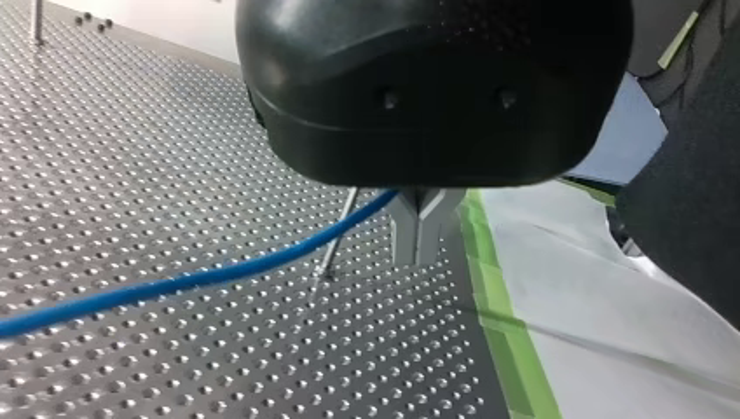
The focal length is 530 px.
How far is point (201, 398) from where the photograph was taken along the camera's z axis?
0.327m

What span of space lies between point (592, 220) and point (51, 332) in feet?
2.470

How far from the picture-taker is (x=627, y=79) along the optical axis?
4.119 ft

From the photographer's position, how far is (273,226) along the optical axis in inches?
19.81

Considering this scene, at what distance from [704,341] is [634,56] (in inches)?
33.59

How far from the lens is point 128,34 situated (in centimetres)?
76.6

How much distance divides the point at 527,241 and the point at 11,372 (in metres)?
0.557

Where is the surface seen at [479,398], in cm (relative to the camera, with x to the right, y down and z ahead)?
(8.0, 13.4, 41.2)

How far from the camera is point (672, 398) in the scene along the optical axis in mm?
508

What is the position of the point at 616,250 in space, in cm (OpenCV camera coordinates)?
(36.9, 3.7, 81.4)

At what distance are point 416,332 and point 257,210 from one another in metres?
0.196

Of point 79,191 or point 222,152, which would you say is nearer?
point 79,191

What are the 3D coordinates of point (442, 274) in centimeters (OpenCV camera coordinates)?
(6.7, 5.0, 53.7)

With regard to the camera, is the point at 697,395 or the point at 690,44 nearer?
the point at 697,395

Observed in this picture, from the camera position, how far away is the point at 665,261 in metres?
0.795

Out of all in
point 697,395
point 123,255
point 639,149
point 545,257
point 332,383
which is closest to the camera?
point 332,383

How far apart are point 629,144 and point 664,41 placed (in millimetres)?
326

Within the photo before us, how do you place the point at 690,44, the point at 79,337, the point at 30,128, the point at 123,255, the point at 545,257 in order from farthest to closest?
the point at 690,44, the point at 545,257, the point at 30,128, the point at 123,255, the point at 79,337

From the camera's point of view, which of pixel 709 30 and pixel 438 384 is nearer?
pixel 438 384

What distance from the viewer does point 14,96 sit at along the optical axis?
0.530 meters

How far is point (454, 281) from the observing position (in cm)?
53.4

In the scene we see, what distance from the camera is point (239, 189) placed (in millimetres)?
536

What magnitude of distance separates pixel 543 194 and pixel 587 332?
337 millimetres
